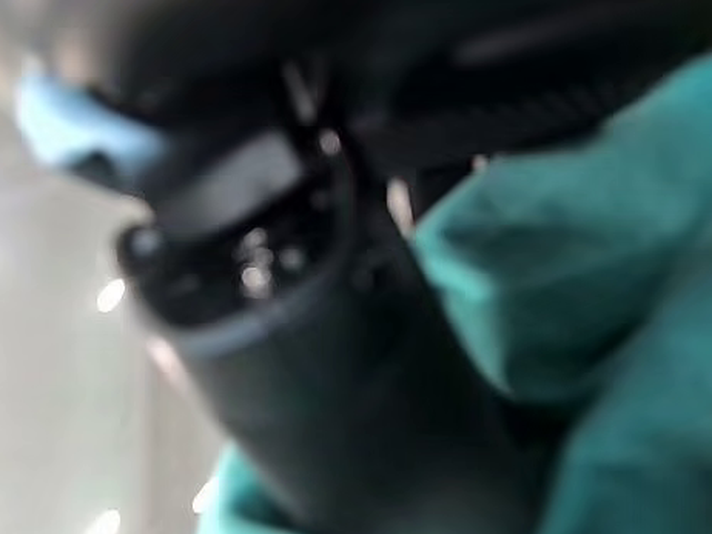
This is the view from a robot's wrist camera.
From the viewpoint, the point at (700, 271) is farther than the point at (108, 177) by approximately one inch.
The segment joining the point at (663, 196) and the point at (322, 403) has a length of three inches.
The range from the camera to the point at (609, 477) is three inches.
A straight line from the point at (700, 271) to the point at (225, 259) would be three inches long.
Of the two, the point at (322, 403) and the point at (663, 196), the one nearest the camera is the point at (322, 403).
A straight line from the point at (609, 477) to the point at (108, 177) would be three inches long.
